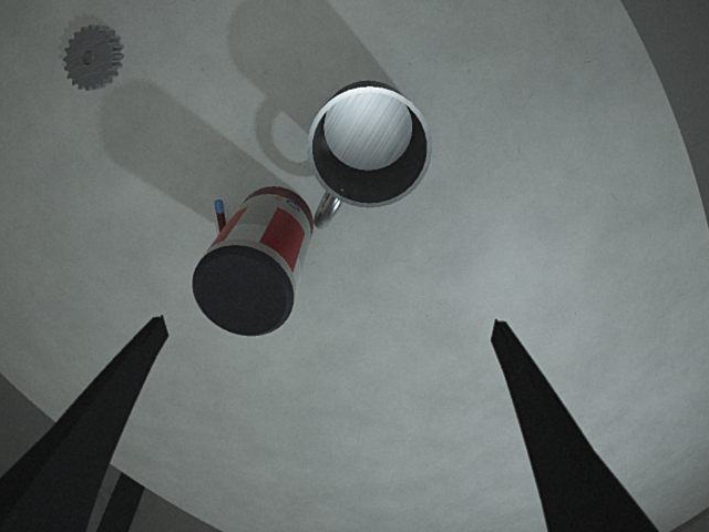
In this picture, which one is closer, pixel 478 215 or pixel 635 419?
pixel 478 215

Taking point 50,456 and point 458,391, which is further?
point 458,391

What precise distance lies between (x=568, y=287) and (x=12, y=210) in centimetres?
60.2

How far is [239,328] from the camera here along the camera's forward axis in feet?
0.844

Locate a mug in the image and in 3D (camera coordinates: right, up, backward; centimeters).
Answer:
[367, 149], at (1.0, 9.2, -31.8)

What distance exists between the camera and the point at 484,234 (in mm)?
355

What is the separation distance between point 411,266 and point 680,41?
1185 mm

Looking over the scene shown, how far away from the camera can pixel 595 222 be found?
346 millimetres

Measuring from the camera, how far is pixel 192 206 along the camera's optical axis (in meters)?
0.348

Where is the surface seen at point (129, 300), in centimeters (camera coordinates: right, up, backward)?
(-24.1, -3.7, -39.8)

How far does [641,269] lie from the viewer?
0.369 meters

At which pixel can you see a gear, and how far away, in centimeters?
(83,57), 26.7 centimeters

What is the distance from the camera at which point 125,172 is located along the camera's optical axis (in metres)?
0.332

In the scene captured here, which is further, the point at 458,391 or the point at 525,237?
the point at 458,391

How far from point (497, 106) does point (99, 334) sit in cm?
48.1

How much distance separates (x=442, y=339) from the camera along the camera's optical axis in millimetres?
411

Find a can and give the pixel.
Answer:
(255, 264)

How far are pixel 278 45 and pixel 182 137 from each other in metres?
0.111

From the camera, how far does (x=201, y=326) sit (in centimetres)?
41.0

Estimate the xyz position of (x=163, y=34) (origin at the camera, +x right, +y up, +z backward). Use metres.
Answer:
(-0.156, 0.187, -0.276)
